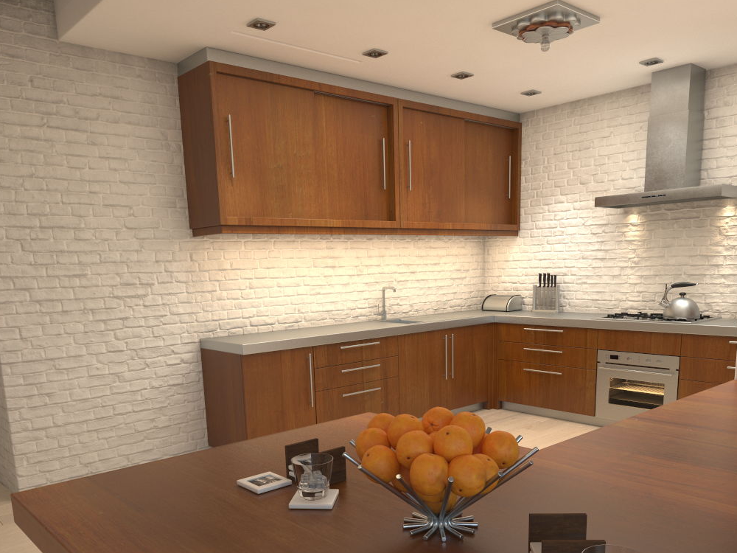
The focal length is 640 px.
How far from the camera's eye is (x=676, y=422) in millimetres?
1914

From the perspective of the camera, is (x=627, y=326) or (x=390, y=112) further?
(x=390, y=112)

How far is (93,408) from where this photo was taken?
167 inches

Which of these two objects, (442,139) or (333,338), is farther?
(442,139)

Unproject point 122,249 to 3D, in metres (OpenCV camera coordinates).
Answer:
(-1.66, -0.17, 4.44)

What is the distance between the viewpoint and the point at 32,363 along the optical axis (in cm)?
403

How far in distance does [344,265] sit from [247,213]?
4.35 ft

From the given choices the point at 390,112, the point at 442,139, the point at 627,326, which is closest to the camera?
the point at 627,326

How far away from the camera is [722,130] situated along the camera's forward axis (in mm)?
5227

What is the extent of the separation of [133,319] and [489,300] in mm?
3610

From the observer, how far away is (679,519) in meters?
1.18

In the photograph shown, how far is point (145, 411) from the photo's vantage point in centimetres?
449

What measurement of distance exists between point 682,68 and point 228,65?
3.33 m

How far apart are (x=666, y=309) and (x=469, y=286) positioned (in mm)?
2211

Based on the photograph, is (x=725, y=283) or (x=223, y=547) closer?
(x=223, y=547)

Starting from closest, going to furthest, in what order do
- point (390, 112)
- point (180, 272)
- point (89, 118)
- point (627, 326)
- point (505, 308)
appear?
1. point (89, 118)
2. point (180, 272)
3. point (627, 326)
4. point (390, 112)
5. point (505, 308)

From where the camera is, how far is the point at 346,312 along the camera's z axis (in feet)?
18.8

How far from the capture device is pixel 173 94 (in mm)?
4724

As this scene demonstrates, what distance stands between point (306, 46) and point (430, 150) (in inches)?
65.8

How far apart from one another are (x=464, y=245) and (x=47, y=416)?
14.0 ft

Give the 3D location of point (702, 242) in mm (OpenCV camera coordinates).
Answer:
(2691, -266, 5308)

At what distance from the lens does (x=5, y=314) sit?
3.95 meters

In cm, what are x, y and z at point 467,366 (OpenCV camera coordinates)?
(92, 82, 590)
